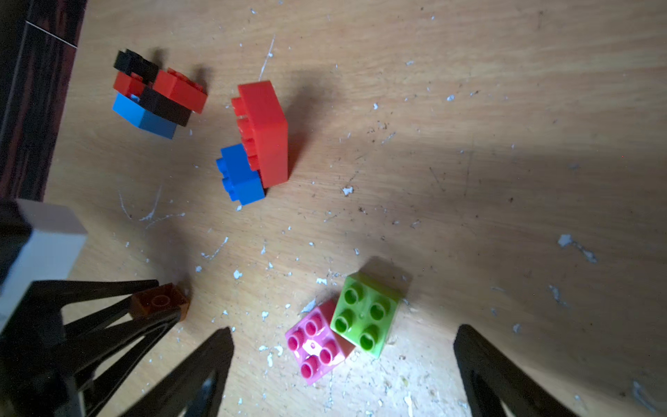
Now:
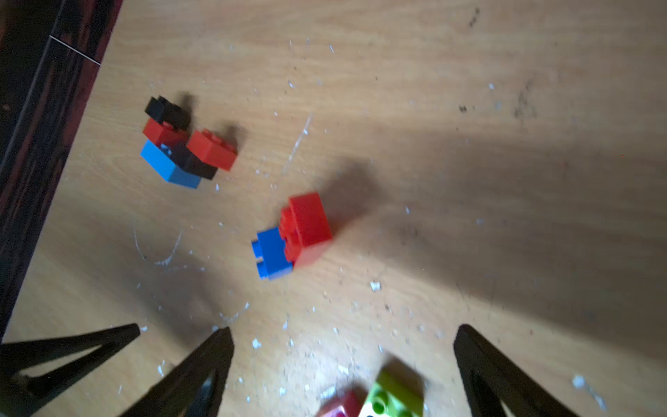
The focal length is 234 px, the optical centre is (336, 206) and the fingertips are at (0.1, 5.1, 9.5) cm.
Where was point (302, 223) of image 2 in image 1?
[253, 110]
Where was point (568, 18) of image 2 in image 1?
out of view
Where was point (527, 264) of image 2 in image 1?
[504, 130]
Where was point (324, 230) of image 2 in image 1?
[279, 115]
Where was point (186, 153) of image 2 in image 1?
[152, 94]
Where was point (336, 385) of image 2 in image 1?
[315, 298]
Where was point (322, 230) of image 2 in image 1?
[277, 115]
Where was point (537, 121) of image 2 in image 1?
out of view
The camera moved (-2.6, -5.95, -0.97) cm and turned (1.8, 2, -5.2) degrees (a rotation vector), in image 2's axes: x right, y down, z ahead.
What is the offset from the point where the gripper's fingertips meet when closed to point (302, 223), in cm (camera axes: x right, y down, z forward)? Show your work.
Match in image 1: (253, 110)
Lens distortion: small
With the camera's turn undone = (253, 110) rotated by (-1.8, -2, 5.2) degrees = (254, 110)
Disparity in y = 110 - 223 = -113 px
Pixels from centre = 110 - 206 = -96 px
Depth = (focal length * move down - pixels from centre * move ahead) / disparity = (234 * (-5.95) - (-96) * (-0.97)) / (-113) = (-1392.3 - 93.12) / (-113) = -1485.42 / (-113) = 13.1 cm
Right of the camera = (x - centre x) * depth / focal length = (302 - 336) * 13.1 / 234 = -1.9 cm
Down from the camera = (y - centre y) * depth / focal length = (223 - 206) * 13.1 / 234 = 1.0 cm
From the fingertips = (right, down, depth) - fingertips = (-1.9, 1.0, 13.1) - (0.1, 5.1, 9.5) = (-2.0, -4.1, 3.6) cm
Would closing now pinch that exact spot? no
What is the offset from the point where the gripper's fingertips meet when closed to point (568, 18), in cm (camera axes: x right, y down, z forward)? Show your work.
Match in image 1: out of view, so can't triangulate
Depth ≈ 15.7 cm
Right of the camera ≈ 15.6 cm
Down from the camera ≈ -11.8 cm
From the fingertips = (right, down, depth) - fingertips = (15.6, -11.8, 15.7) - (0.1, 5.1, 9.5) = (15.5, -16.9, 6.2) cm
Would closing now pinch that exact spot? no
